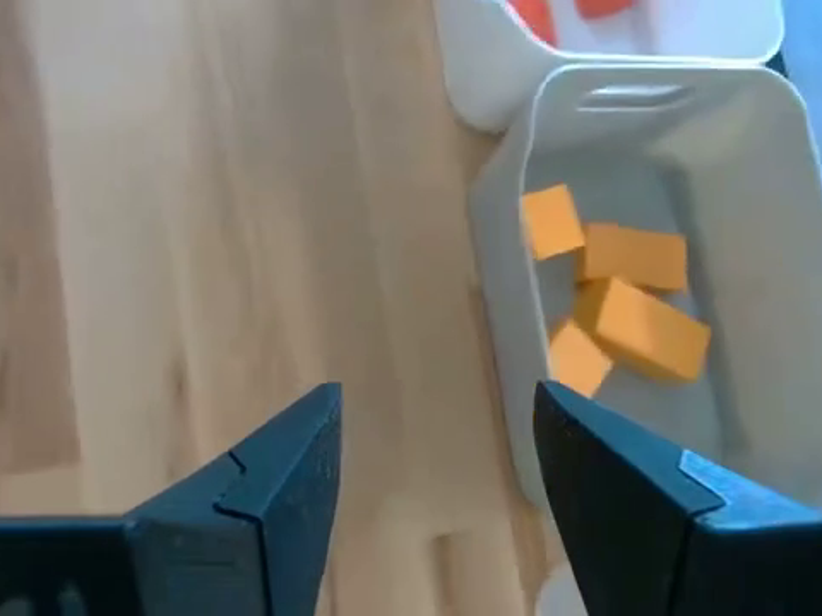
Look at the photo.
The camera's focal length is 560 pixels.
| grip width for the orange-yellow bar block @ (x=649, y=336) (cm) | 3 |
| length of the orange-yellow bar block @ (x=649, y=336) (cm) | 7 |
